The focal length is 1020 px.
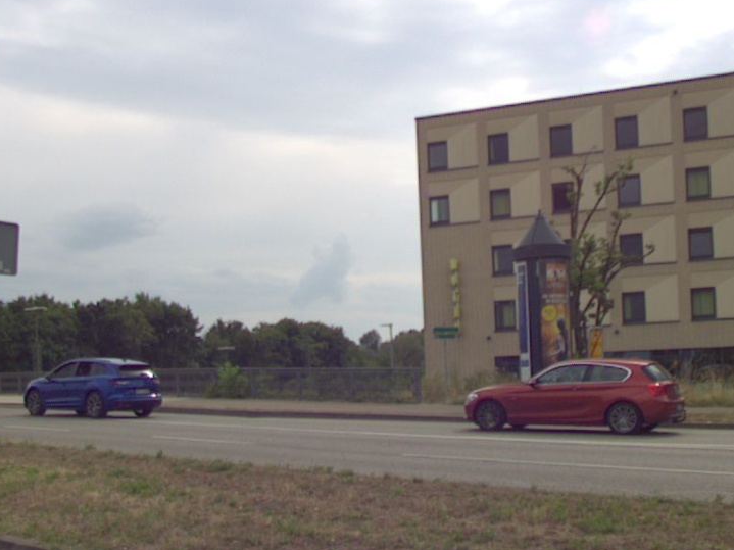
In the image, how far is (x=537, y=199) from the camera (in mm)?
51372

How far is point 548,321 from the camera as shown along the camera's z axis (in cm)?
2905

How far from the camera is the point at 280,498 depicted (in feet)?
29.0

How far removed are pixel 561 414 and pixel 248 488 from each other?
11.5 m

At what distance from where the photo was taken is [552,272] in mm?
29240

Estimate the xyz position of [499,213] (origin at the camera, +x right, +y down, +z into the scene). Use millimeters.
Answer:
(6673, -2958, 52450)

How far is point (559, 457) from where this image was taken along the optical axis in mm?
14114

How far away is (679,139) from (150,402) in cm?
3223

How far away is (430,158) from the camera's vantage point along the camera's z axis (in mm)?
55105

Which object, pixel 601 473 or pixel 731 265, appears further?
pixel 731 265

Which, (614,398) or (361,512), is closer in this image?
(361,512)

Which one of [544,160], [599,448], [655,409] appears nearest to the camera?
[599,448]

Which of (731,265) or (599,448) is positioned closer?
(599,448)

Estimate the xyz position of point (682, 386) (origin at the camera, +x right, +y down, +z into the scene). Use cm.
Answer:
(571, 198, 1872)

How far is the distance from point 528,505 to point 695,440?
11.4 meters

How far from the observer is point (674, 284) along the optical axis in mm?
48751

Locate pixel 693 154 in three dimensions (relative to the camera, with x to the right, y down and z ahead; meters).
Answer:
(15.21, -5.38, 48.91)

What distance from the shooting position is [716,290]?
158 feet

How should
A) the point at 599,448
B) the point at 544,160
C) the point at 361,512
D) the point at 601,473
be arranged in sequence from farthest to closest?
the point at 544,160 > the point at 599,448 > the point at 601,473 > the point at 361,512

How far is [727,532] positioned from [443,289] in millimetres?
46136

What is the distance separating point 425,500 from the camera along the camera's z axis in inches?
323

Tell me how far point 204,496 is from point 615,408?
11.8 metres

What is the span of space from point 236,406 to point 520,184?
2433 centimetres
